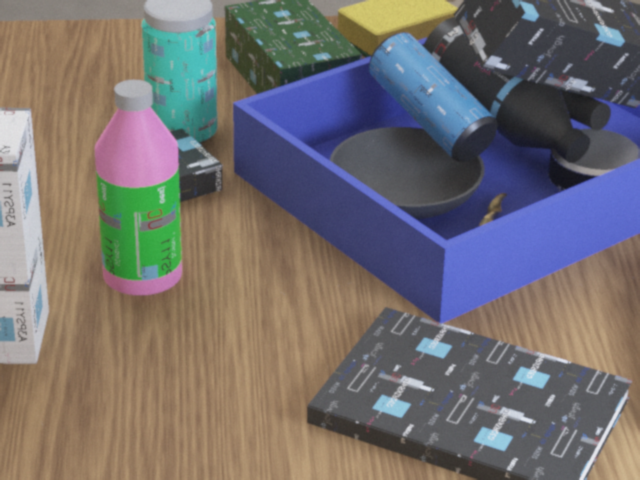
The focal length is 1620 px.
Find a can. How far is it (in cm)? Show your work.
Location: (432, 97)
Edge pixels: (379, 44), (484, 149)
Apparent size = √((484 - 379)² + (149 - 44)²) = 148 px
Physical size ≈ 14.0 cm
Distance from the camera = focal length × physical size / apparent size = 1620 × 14.0 / 148 = 153.2 cm
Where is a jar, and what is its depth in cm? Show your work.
Location: (181, 64)
Edge pixels: (144, 72), (215, 71)
Apparent size = √((215 - 144)² + (72 - 71)²) = 71 px
Physical size ≈ 6.7 cm
Distance from the camera = focal length × physical size / apparent size = 1620 × 6.7 / 71 = 152.9 cm
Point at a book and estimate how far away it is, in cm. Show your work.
Location: (469, 402)
Edge pixels: (339, 365), (604, 444)
Apparent size = √((604 - 339)² + (444 - 365)²) = 277 px
Physical size ≈ 21.2 cm
Distance from the camera = focal length × physical size / apparent size = 1620 × 21.2 / 277 = 124.0 cm
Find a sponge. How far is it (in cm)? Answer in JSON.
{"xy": [390, 20], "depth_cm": 174.1}
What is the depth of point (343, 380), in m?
1.252
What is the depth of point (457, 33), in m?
1.556
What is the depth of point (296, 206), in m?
1.469
